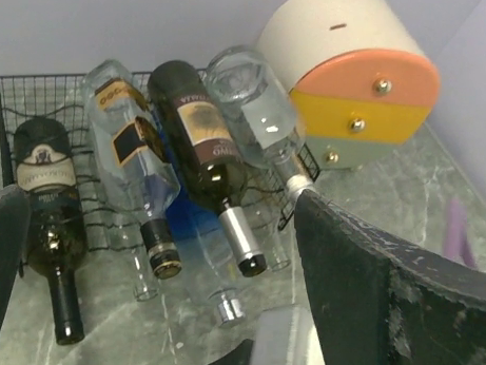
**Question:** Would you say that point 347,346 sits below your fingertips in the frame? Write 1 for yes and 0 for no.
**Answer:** 1

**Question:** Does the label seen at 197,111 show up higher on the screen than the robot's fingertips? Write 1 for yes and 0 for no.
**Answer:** 1

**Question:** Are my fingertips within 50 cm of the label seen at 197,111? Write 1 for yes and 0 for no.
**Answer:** 1

